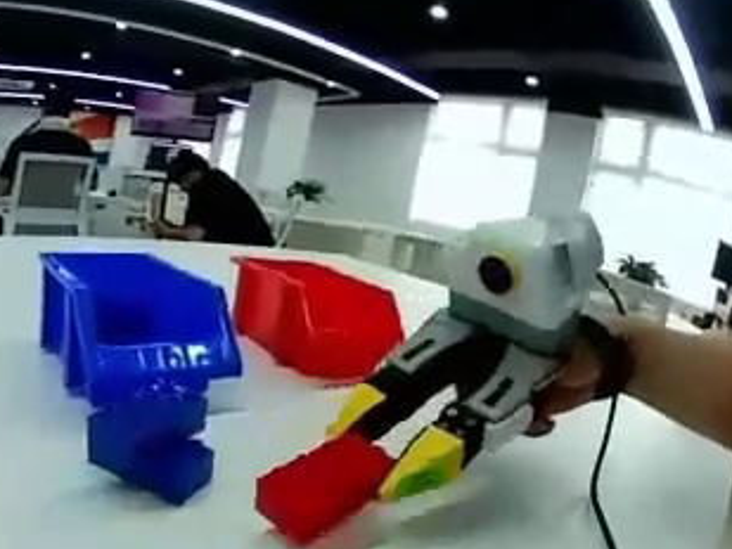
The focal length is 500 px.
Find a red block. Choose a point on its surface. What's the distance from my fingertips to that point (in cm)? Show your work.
Where the fingertips would meet: pixel (312, 543), depth ≈ 12.4 cm
Red block: pixel (311, 495), depth ≈ 21.4 cm
Forward = object depth - fingertip depth = 21.4 - 12.4 = 9.0 cm
Right of the fingertips ≈ -0.2 cm
Down from the fingertips ≈ 1.4 cm
Total distance = √(forward² + right² + down²) = √(9.0² + (-0.2)² + 1.4²) = 9.1 cm
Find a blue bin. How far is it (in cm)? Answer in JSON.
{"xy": [136, 325], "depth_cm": 43.0}
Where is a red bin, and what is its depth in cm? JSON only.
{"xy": [299, 294], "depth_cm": 42.6}
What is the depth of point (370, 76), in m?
5.00
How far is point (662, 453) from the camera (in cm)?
40.7
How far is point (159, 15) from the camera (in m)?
3.93
